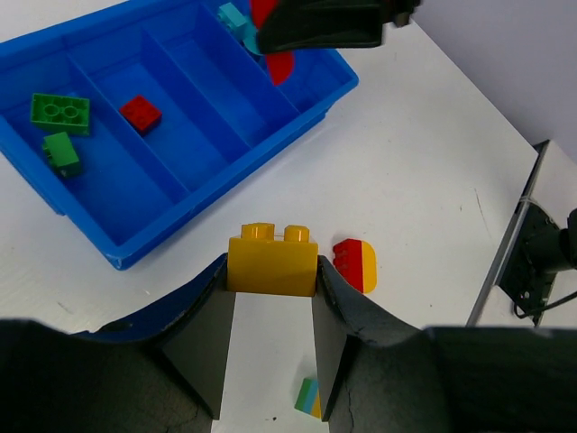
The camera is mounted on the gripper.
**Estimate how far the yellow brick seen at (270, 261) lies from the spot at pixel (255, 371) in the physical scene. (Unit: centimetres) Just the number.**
27.8

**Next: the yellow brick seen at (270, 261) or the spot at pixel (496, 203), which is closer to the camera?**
yellow brick seen at (270, 261)

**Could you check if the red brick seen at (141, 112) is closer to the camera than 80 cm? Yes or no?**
yes

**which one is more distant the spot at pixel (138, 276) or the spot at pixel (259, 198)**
spot at pixel (259, 198)

